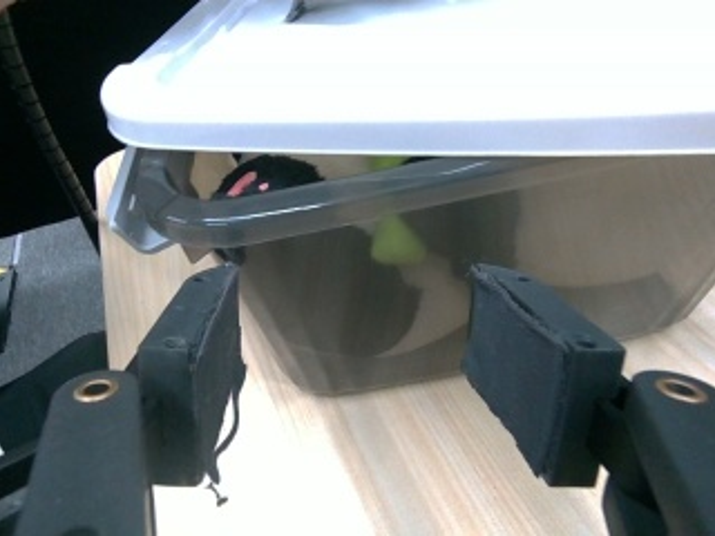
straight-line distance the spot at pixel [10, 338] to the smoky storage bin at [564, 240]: 132.9 cm
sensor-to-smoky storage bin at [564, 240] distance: 16.8 cm
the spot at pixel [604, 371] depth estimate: 7.4 cm
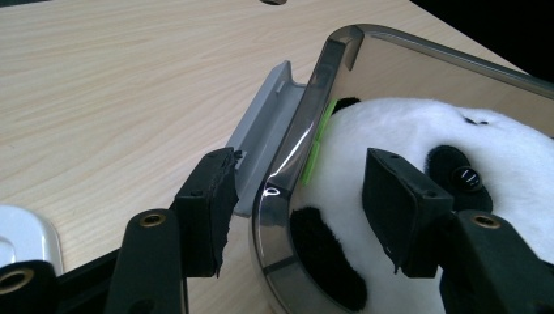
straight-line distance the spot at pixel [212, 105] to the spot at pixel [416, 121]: 20.6 cm
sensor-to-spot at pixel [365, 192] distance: 9.9 cm
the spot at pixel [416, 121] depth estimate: 12.1 cm
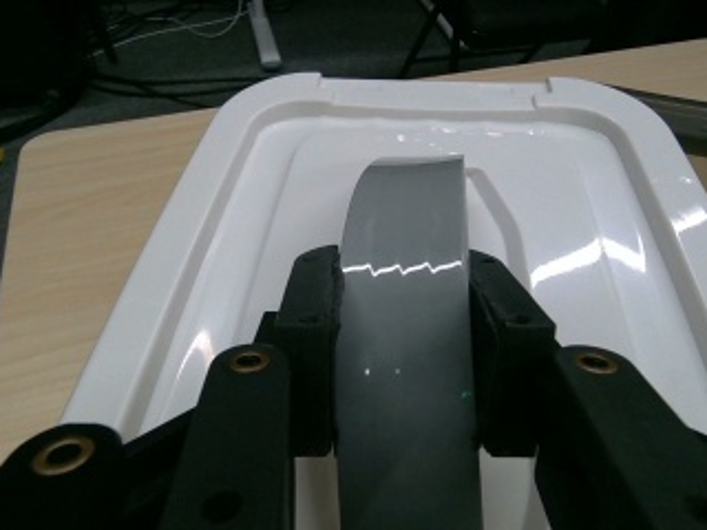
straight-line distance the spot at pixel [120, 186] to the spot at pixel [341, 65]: 151.5 cm
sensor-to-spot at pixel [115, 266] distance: 33.0 cm
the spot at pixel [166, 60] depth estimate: 171.1 cm
